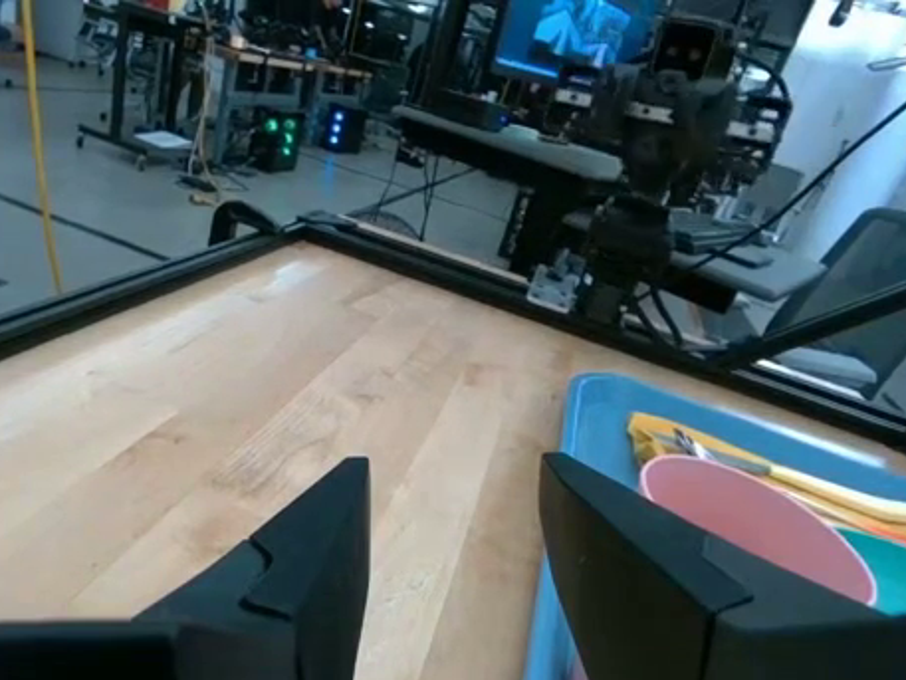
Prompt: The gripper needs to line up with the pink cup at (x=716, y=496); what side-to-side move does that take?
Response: 13.0 cm to the right

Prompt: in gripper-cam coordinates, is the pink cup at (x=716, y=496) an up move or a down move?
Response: down

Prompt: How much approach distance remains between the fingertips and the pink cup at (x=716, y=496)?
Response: 14.3 cm

